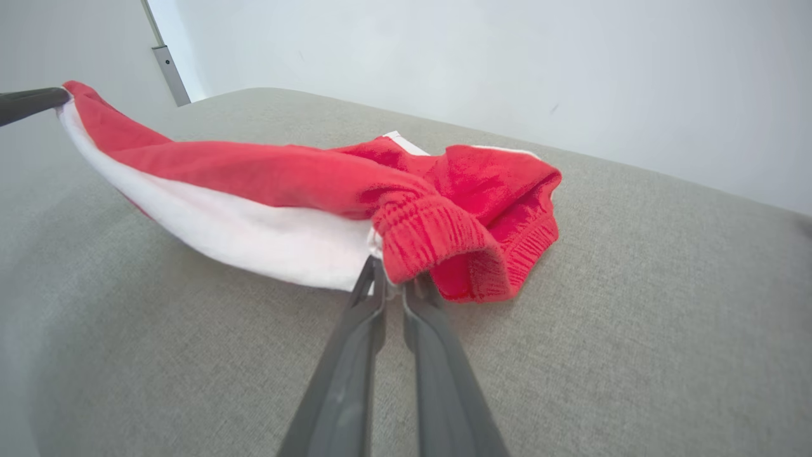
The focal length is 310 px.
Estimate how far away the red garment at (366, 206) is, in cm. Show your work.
Physical span ~ 25.4 cm
Endpoints: (139, 171), (557, 237)
Apparent span = sqrt((557 - 139)**2 + (237 - 171)**2) = 423 px
Depth = focal length * physical span / apparent span = 310 * 25.4 / 423 = 18.6 cm
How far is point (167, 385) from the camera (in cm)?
16.6
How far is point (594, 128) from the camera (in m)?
0.485
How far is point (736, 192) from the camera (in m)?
0.423
